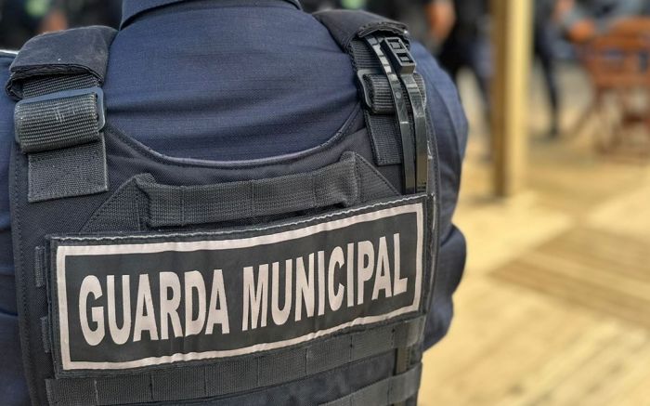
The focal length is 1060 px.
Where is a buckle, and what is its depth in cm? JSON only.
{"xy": [69, 96], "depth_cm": 70.2}
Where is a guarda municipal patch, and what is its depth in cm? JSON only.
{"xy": [234, 286], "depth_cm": 73.5}
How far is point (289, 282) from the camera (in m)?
0.75
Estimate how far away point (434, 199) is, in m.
0.79
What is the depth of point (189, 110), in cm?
73.2
